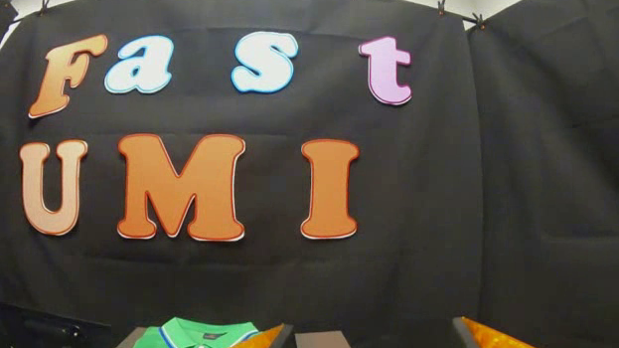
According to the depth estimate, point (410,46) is 1253 mm from the camera.
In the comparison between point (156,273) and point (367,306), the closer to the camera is point (156,273).
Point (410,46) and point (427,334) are 1378 mm apart.
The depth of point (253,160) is 1045 mm.
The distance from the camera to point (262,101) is 1089 mm.
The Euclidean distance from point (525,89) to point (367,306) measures 1211 mm.
